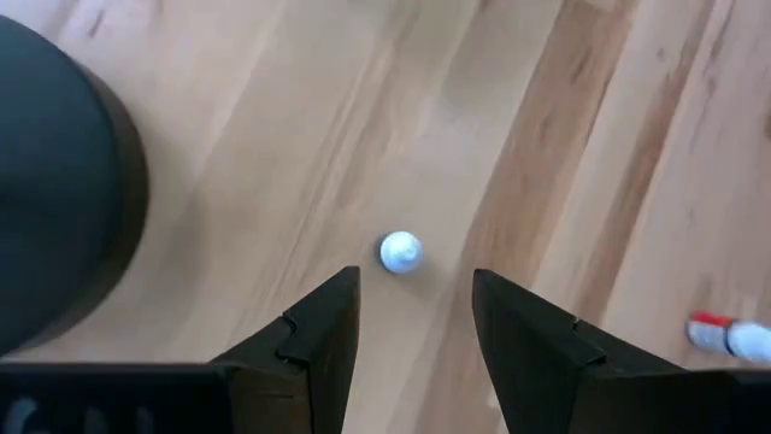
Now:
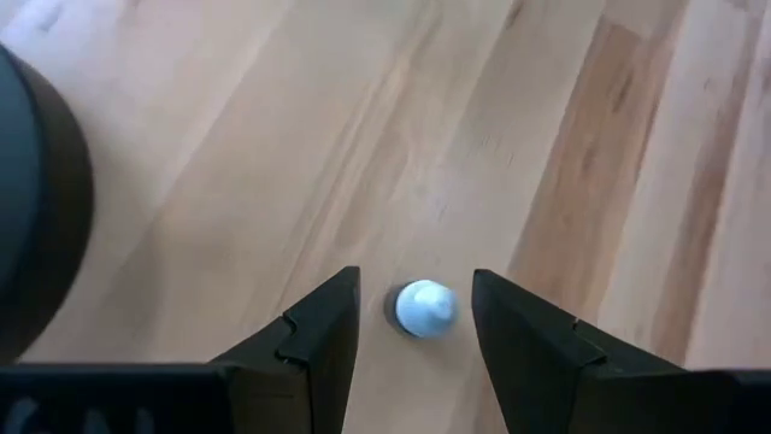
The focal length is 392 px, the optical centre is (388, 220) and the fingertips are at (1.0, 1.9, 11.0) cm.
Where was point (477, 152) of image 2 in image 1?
[449, 126]
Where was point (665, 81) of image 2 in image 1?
[621, 52]
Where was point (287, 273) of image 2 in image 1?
[297, 231]
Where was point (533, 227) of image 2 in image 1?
[493, 189]
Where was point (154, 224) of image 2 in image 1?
[195, 194]
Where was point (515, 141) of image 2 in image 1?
[482, 114]
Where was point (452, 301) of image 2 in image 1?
[421, 247]
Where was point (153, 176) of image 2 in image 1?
[190, 153]
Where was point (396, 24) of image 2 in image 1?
[381, 14]
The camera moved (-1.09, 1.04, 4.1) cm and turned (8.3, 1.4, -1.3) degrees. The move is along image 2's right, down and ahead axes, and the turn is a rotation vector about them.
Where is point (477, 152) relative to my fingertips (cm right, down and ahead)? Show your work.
Match in image 1: (449, 126)
Lens distortion: small
With the camera's turn undone = (449, 126) rotated by (-8.3, -1.4, 1.3) degrees = (439, 186)
Parallax in x = 439 − 477 = -38 px
Pixels from centre = 439 − 388 = 51 px
Depth = (focal length × move right − pixels from centre × move ahead) ÷ parallax = (392 × (-1.09) − 51 × 4.1) ÷ (-38) = (-427.28 − 209.1) ÷ (-38) = -636.38 ÷ (-38) = 16.7 cm
Right of the camera = (x − centre x) × depth ÷ focal length = (477 − 388) × 16.7 ÷ 392 = 3.8 cm
Down from the camera = (y − centre y) × depth ÷ focal length = (152 − 220) × 16.7 ÷ 392 = -2.9 cm
Offset = (right, down, depth) − fingertips = (3.8, -2.9, 16.7) − (1.0, 1.9, 11.0) = (2.8, -4.8, 5.7) cm
Would the fingertips close on that exact spot? no
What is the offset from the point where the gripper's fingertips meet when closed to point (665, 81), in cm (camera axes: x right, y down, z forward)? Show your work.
Match in image 1: (621, 52)
Lens distortion: small
With the camera's turn undone = (621, 52) rotated by (-8.3, -1.4, 1.3) degrees = (600, 122)
Parallax in x = 600 − 665 = -65 px
Pixels from centre = 600 − 388 = 212 px
Depth = (focal length × move right − pixels from centre × move ahead) ÷ parallax = (392 × (-1.09) − 212 × 4.1) ÷ (-65) = (-427.28 − 869.2) ÷ (-65) = -1296.48 ÷ (-65) = 19.9 cm
Right of the camera ≈ 14.3 cm
Down from the camera ≈ -7.2 cm
Offset = (right, down, depth) − fingertips = (14.3, -7.2, 19.9) − (1.0, 1.9, 11.0) = (13.3, -9.1, 8.9) cm
Would the fingertips close on that exact spot? no
